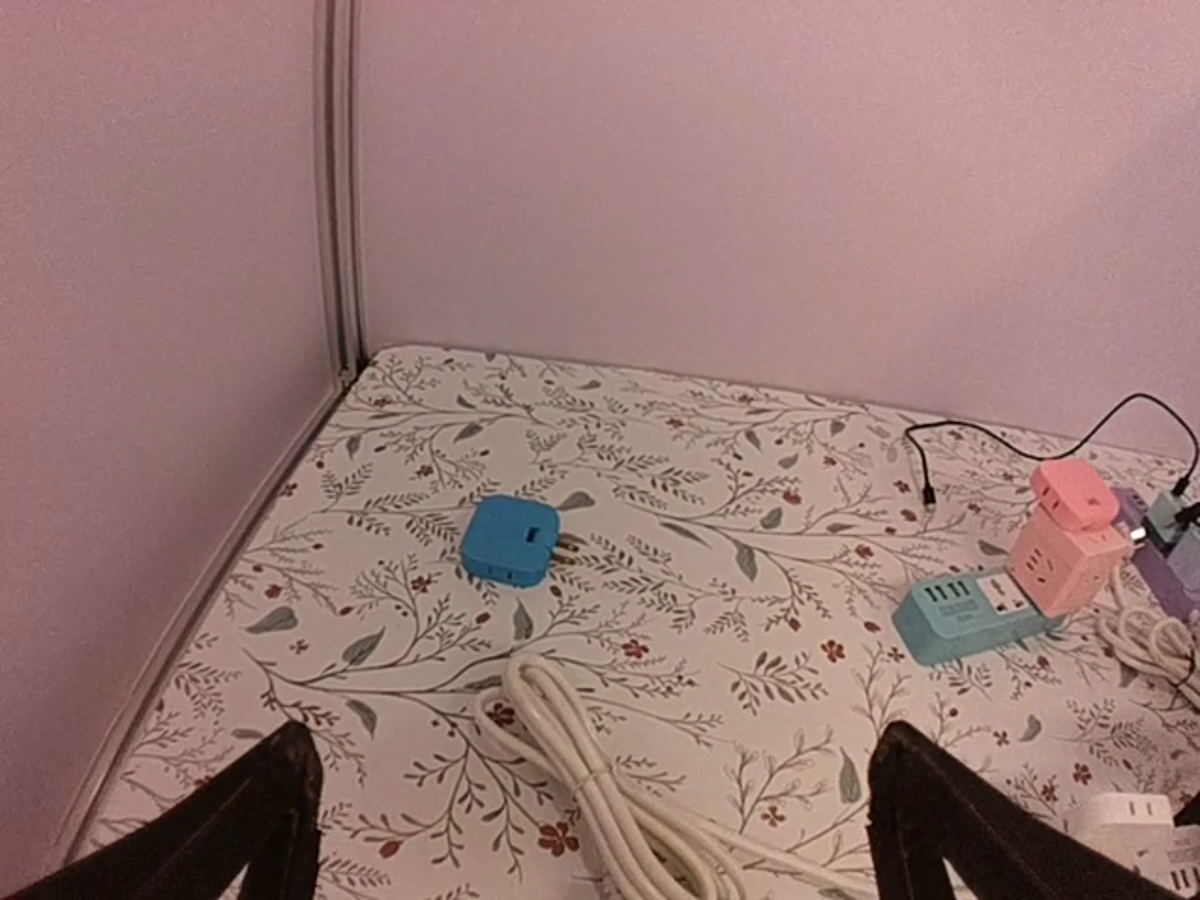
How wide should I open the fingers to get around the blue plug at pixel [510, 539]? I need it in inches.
2.2 in wide.

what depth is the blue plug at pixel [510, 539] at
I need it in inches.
Close to 16.0 in.

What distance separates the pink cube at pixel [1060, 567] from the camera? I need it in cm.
Close to 34.6 cm.

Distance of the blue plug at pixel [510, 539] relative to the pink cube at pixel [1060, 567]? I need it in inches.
It's about 14.7 in.

